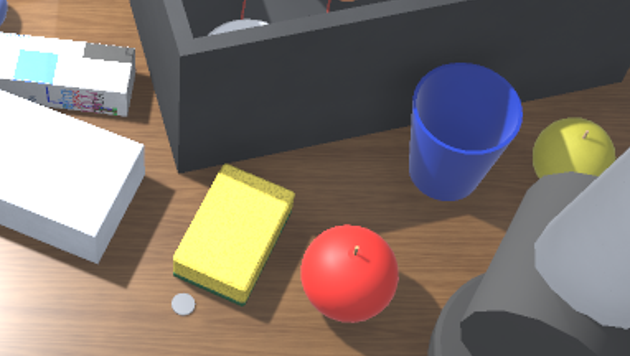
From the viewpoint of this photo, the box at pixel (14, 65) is 1.048 m away.
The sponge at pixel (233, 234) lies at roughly 0.997 m from the camera.
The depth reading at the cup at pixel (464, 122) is 1.071 m.
